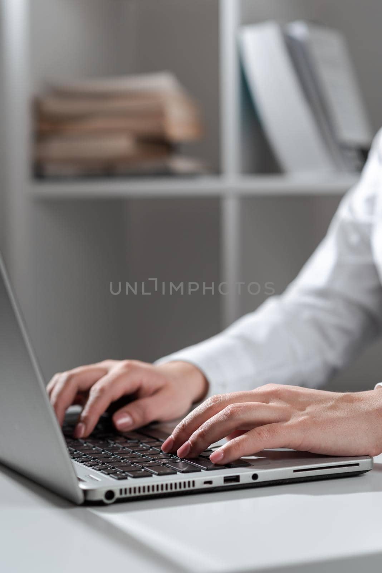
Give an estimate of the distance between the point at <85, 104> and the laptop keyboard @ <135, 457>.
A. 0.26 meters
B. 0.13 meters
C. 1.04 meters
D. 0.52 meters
C
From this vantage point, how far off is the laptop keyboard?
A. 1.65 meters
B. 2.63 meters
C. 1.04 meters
C
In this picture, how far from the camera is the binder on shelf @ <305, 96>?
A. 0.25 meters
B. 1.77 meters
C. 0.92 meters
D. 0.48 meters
B
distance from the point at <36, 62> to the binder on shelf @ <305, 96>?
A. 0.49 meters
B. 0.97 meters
A
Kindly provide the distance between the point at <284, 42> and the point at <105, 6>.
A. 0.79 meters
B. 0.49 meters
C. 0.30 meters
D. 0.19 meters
B
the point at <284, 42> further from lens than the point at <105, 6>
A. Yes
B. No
B
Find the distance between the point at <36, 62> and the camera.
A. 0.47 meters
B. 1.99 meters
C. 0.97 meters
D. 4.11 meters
B
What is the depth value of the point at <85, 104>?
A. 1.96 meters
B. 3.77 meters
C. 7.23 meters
A
